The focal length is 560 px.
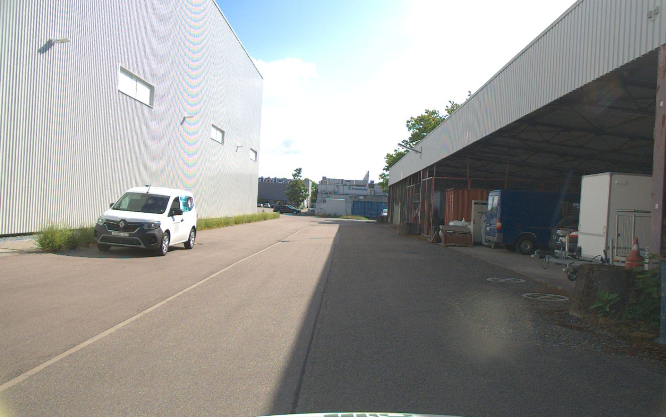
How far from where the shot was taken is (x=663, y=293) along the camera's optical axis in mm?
6964

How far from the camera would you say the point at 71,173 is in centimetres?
1965

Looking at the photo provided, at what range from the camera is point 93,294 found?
9172 millimetres

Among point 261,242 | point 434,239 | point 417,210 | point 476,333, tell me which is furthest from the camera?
point 417,210

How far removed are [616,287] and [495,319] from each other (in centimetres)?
175

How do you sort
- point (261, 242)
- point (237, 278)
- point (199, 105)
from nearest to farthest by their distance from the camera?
point (237, 278) < point (261, 242) < point (199, 105)

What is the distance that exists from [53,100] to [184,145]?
14.7m

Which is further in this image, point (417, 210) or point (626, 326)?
point (417, 210)

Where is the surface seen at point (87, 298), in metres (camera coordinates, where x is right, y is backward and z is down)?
(-4.01, -8.96, 1.42)

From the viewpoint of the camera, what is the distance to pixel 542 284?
1195cm

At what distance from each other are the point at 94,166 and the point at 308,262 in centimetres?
1081

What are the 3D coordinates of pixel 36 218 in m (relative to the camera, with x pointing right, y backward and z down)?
(-9.50, -17.65, 0.40)

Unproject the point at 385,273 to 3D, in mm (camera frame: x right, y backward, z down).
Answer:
(1120, -13275, 1547)

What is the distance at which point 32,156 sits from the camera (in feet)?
56.5

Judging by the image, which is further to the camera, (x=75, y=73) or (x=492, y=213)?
(x=492, y=213)

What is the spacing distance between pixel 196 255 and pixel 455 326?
10.5 meters

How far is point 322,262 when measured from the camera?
15.5m

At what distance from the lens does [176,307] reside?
863 centimetres

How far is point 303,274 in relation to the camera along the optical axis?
42.4 ft

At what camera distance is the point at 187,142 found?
33673 millimetres

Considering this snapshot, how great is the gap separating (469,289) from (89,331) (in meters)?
7.03

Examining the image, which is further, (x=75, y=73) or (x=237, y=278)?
(x=75, y=73)

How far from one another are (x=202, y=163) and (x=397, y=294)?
2936cm
